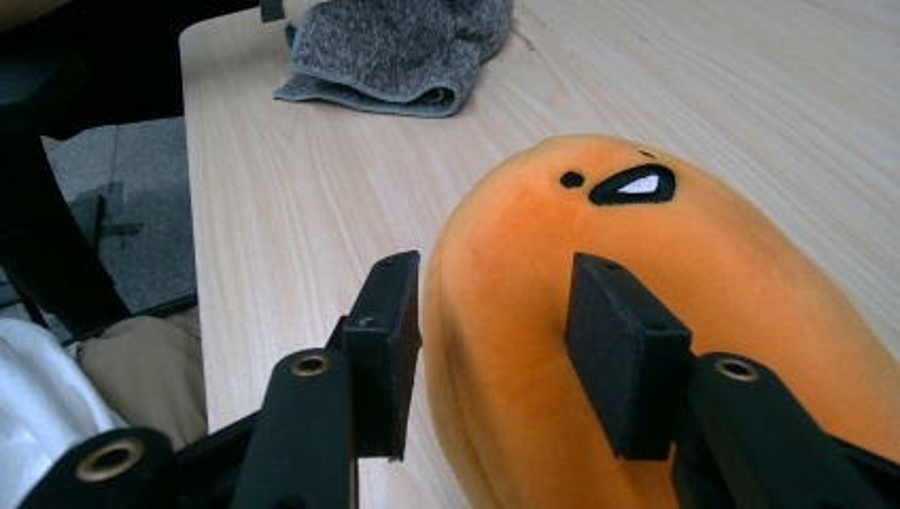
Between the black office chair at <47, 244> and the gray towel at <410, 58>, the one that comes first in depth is the gray towel.
